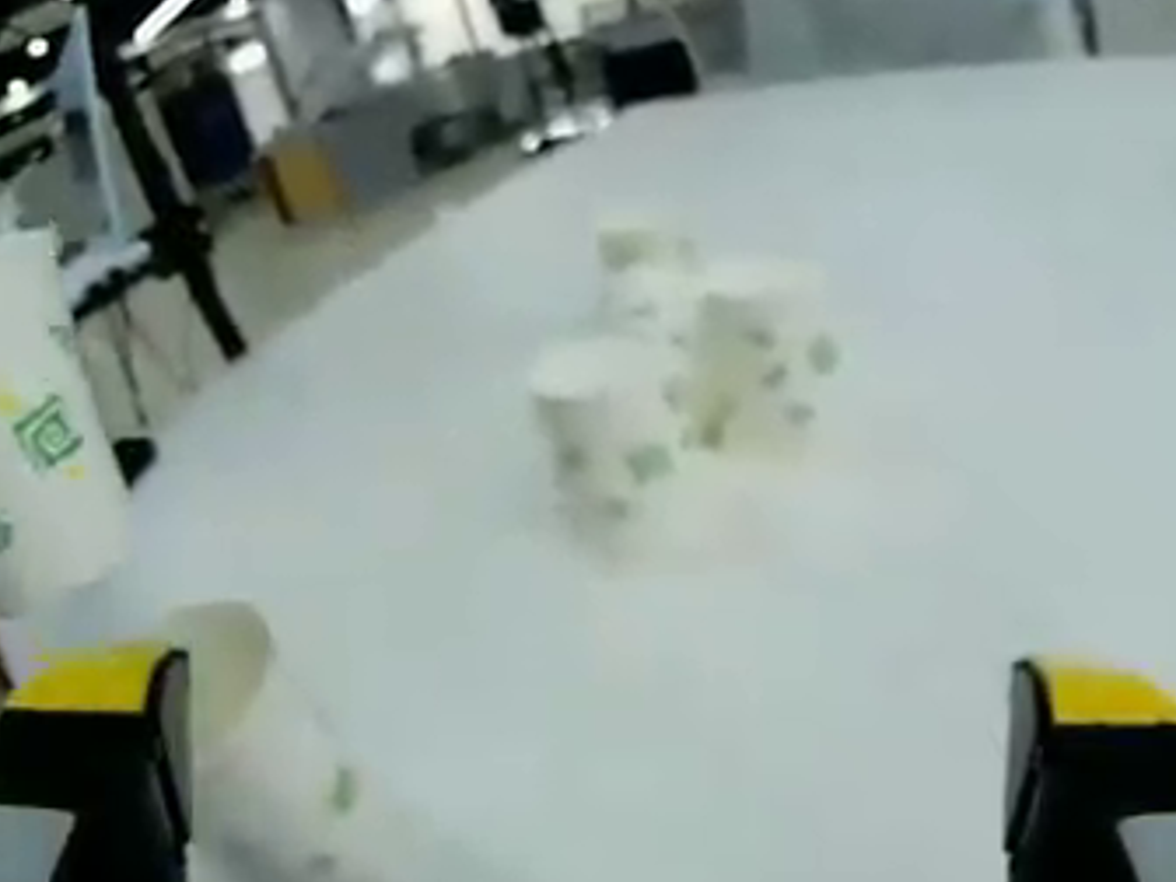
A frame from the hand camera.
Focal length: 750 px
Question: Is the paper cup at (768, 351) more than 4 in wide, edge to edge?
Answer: No.

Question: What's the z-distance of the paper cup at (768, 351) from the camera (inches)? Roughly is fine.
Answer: 12 in.

